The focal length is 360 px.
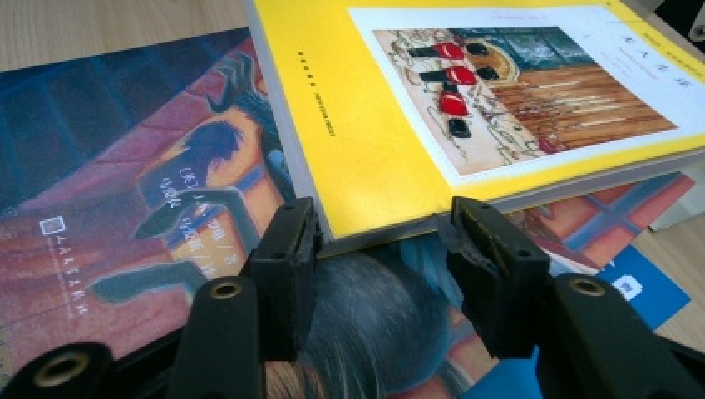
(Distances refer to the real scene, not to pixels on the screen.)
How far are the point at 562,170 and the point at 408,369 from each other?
8.4 centimetres

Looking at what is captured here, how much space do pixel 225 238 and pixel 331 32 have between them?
0.298 feet

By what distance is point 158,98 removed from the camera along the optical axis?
13.0 centimetres

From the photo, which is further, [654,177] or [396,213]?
[654,177]

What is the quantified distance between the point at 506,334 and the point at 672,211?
0.754 ft

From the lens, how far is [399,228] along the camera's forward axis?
0.103m

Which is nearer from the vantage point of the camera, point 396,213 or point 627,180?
point 396,213

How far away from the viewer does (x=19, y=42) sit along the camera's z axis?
0.189m

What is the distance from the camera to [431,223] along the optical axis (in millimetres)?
110

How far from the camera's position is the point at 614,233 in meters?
0.136

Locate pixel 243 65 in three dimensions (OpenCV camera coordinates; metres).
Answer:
(-0.044, -0.055, 0.148)

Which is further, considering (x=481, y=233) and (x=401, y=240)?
(x=401, y=240)

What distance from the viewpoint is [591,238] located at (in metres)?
0.132

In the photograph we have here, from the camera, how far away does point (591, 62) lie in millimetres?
170

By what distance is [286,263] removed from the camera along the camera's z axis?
0.213 ft

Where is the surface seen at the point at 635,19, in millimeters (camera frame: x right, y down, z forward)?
(161, -102, 203)

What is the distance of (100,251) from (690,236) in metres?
0.304

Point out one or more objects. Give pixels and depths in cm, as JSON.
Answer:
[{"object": "yellow book", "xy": [466, 108], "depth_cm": 13.4}]
